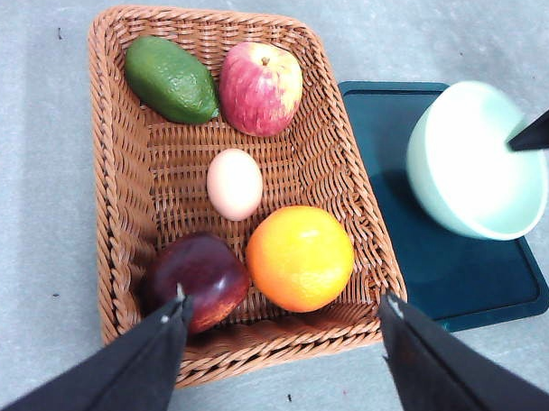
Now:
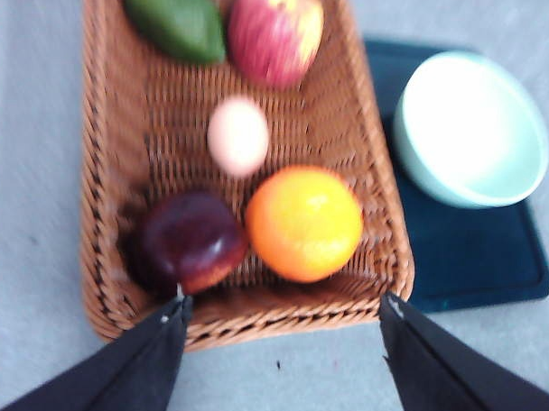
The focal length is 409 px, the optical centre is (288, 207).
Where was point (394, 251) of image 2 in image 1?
[385, 276]
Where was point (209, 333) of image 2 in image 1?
[219, 365]
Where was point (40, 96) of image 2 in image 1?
[56, 165]
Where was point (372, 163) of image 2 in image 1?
[358, 197]
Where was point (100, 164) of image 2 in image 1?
[112, 219]
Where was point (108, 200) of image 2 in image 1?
[121, 250]
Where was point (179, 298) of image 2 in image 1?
on the gripper
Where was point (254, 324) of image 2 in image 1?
[259, 353]
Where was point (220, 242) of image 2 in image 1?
[224, 279]
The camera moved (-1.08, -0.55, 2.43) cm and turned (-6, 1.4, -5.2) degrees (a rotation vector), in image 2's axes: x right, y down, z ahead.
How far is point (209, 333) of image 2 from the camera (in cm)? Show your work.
Same point in image 1: (219, 365)
Lens distortion: small
With the camera's turn undone = (219, 365) rotated by (6, -1.4, 5.2) degrees = (199, 311)
Shift in y = 311 - 333 = -22 px
Pixels from centre = 311 - 207 = 104 px
Depth = (focal length * move down - pixels from centre * move ahead) / shift = (409 * (-0.55) - 104 * 2.43) / (-22) = (-224.95 - 252.72) / (-22) = -477.67 / (-22) = 21.7 cm
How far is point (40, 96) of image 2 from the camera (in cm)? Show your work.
Same point in image 1: (56, 165)
Lens distortion: small
With the camera's turn undone = (56, 165) rotated by (6, -1.4, 5.2) degrees = (45, 98)
Shift in x = 45 - 40 = 5 px, too small to triangulate
Estimated depth: about 29.6 cm
